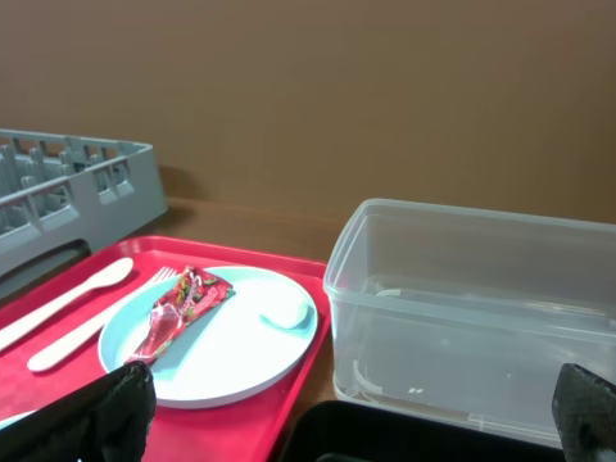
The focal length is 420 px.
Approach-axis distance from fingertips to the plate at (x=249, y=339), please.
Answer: 0.229 meters ahead.
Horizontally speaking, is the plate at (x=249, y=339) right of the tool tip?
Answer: no
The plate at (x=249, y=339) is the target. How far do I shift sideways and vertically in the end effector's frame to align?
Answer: It's 0.096 meters to the left and 0.176 meters down in the gripper's frame.
